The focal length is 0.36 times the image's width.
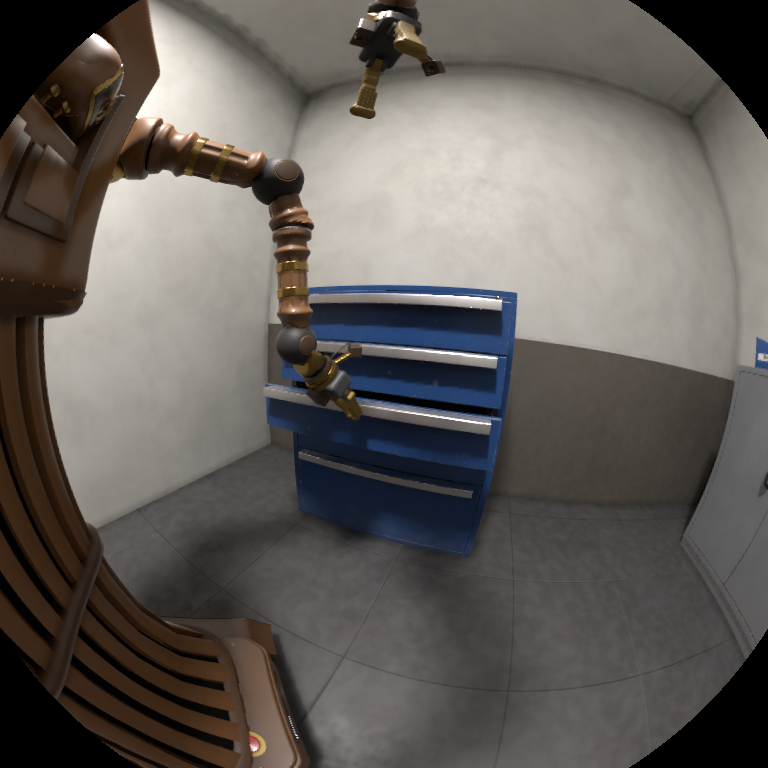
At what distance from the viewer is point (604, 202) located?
778mm

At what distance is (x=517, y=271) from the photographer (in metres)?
1.006

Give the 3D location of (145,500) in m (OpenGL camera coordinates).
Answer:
(-1.017, -0.497, -0.781)

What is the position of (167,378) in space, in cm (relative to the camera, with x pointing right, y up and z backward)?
(-90.8, 2.3, -90.2)

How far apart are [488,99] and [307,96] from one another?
1.277m

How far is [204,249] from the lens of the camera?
0.956 metres

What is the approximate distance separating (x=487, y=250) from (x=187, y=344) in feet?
4.498

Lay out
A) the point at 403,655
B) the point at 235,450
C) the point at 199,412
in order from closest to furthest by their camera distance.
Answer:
the point at 403,655 < the point at 199,412 < the point at 235,450

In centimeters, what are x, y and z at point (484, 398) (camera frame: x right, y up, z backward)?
(23.7, -3.4, -61.8)

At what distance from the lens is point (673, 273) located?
0.701 m

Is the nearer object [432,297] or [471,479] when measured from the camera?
[432,297]

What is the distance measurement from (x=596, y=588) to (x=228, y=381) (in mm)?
1792

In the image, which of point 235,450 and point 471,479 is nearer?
point 471,479

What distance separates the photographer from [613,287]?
0.856 meters

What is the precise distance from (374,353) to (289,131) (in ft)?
5.718

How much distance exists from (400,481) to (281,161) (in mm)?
824

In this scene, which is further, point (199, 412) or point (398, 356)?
point (199, 412)

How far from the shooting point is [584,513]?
3.103ft

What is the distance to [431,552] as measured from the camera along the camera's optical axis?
0.818m

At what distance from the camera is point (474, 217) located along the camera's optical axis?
40.23 inches

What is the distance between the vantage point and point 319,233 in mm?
1283

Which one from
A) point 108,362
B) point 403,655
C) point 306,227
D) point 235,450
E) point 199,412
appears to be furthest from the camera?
point 235,450

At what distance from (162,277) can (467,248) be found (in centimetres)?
129.6
